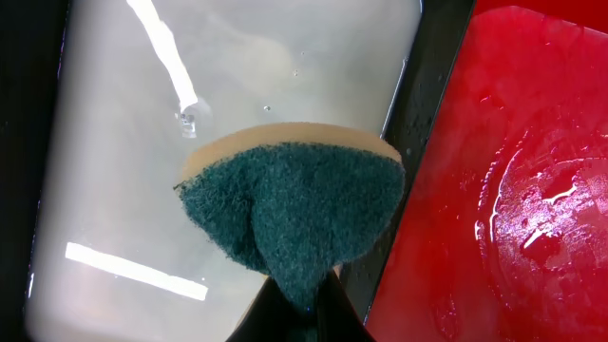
> How broad is the dark green sponge at x=292, y=203? In centimetres, please.
4.0 centimetres.
